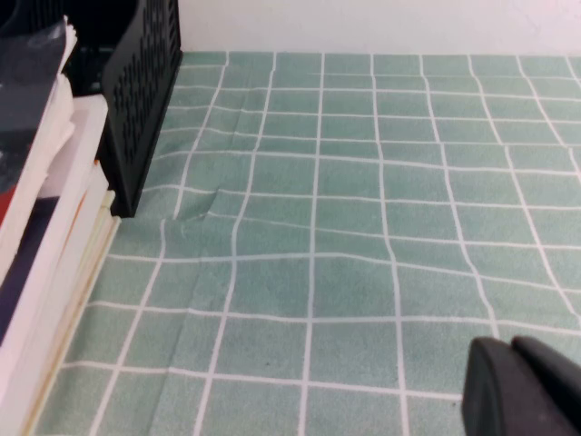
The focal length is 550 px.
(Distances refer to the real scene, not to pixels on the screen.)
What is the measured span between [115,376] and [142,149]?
0.594 ft

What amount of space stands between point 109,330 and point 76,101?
0.412 ft

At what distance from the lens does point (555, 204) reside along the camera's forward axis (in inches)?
15.16

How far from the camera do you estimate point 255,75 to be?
534 mm

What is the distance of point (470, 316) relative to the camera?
0.303 metres

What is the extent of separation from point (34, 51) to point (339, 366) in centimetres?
22.7

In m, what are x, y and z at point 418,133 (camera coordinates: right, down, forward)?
(0.111, -0.076, 0.454)

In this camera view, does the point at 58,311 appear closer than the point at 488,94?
Yes

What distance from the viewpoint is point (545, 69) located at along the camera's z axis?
1.771 ft

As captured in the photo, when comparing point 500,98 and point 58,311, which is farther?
point 500,98

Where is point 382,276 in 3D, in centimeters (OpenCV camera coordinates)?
(5.8, 3.0, 32.4)

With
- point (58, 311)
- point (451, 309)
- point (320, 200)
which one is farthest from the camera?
point (320, 200)

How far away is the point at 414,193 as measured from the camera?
39.3cm

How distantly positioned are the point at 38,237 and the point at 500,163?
0.333 metres

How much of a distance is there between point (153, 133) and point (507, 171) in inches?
10.79

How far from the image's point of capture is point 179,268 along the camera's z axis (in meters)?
0.336

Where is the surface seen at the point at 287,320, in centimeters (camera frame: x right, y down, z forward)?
(0.2, 5.3, 30.4)

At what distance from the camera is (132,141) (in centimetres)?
37.0

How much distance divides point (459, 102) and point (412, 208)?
164mm

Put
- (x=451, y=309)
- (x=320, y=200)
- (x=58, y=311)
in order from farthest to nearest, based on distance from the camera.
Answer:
(x=320, y=200) → (x=451, y=309) → (x=58, y=311)

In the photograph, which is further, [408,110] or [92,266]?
[408,110]

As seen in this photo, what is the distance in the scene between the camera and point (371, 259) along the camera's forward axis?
336mm

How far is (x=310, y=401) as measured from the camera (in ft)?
0.882
